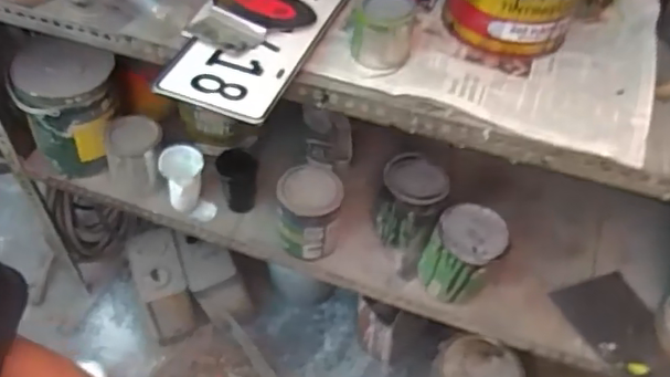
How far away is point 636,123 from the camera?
77.1 centimetres

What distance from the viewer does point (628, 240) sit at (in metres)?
1.13

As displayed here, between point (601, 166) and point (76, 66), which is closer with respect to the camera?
point (601, 166)

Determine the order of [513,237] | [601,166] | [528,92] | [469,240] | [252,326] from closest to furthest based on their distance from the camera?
[601,166] → [528,92] → [469,240] → [513,237] → [252,326]

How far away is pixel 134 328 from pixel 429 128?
1009 mm

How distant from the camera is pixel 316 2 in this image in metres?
0.85

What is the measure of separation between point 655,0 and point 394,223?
478 mm

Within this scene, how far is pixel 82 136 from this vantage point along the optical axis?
41.77 inches

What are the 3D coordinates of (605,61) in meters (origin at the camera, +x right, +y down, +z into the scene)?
(0.331, -0.158, 0.828)

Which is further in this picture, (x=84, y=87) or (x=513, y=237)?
(x=513, y=237)

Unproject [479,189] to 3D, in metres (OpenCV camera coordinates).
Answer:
(0.250, 0.001, 1.160)

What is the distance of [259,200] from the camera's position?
1177 millimetres

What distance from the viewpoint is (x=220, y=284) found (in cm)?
134.8

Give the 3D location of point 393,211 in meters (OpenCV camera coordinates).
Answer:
(0.091, 0.036, 1.048)

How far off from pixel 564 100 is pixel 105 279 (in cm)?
112.5

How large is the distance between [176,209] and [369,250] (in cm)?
33.9

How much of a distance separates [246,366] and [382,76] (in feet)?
2.83

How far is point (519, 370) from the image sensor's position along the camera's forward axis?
129.7 centimetres

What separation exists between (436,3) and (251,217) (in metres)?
0.49

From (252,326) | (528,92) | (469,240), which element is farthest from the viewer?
(252,326)

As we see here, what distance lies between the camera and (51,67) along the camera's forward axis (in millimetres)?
1018

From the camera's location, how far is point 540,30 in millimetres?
797

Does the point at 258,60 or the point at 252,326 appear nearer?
the point at 258,60
